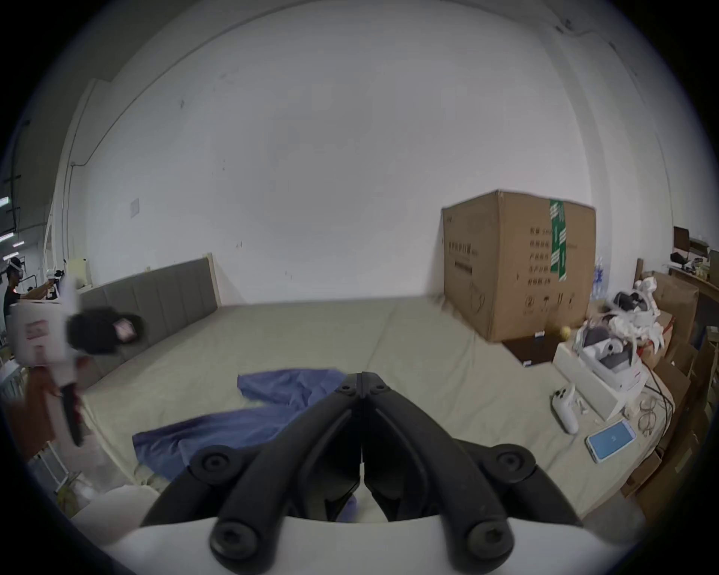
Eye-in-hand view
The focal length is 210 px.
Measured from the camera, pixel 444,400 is 41.9cm away.
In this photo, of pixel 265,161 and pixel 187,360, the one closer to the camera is pixel 187,360.
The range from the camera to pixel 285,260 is 123.4cm.
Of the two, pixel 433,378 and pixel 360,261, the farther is pixel 360,261.
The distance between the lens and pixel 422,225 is 113.2cm.
